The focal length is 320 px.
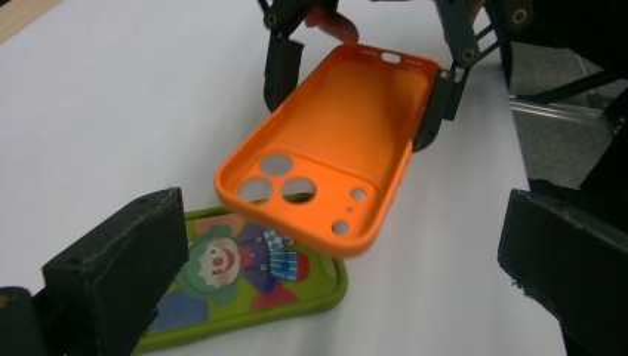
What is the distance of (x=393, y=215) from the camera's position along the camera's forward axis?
0.745 ft

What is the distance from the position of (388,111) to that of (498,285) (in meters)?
0.130

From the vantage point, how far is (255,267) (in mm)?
189

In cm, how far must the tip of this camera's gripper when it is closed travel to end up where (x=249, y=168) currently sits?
6.4

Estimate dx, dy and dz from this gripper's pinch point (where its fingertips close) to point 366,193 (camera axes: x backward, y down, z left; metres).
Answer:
(-0.038, 0.000, -0.015)

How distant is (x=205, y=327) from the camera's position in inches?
6.67

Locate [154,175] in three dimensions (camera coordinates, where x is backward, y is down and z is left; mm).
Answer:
(-237, -2, 118)

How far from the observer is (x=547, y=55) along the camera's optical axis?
1323mm

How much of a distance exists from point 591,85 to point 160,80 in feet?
4.122

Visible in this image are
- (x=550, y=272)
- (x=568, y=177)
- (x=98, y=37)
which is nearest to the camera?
(x=550, y=272)

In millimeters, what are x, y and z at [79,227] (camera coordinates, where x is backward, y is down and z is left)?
(-210, 33, 155)

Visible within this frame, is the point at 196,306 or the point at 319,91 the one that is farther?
the point at 319,91

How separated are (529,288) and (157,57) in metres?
0.348

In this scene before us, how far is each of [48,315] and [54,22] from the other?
1.362 ft

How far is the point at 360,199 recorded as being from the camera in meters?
0.149

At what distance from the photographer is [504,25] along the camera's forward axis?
0.135 m

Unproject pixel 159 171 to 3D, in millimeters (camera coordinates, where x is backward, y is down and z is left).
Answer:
(-239, -5, 116)

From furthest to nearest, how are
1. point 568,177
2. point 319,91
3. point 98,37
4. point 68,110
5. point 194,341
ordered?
point 568,177 > point 98,37 > point 68,110 > point 319,91 > point 194,341

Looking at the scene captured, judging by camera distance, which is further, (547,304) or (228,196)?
(228,196)

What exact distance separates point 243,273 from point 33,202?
16.0 centimetres

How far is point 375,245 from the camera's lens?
0.700 feet

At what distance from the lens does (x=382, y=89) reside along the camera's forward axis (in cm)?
20.3

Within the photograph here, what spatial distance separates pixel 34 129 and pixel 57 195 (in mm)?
75

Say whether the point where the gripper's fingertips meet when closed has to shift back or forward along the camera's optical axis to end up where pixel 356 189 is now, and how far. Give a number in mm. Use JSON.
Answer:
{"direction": "forward", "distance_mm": 40}

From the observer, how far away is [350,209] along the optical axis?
0.145 metres

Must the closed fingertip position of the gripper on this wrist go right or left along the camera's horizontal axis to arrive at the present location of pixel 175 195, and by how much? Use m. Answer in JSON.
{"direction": "left", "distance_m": 0.044}

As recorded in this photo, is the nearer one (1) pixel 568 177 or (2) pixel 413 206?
(2) pixel 413 206
